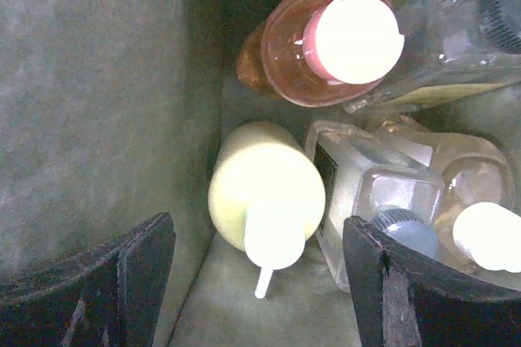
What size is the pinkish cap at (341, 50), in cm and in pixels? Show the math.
Physical size ≈ 3.3 cm
Opposite edges: (314, 72), (392, 12)
Apparent size = √((392 − 314)² + (72 − 12)²) = 98 px
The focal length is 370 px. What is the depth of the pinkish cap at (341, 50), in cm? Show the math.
Distance = focal length × physical size / apparent size = 370 × 3.3 / 98 = 12.5 cm
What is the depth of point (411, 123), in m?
0.302
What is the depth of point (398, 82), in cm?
20.6
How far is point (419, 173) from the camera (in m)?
0.191
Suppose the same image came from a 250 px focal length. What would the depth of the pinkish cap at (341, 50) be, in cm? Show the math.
Distance = focal length × physical size / apparent size = 250 × 3.3 / 98 = 8.4 cm
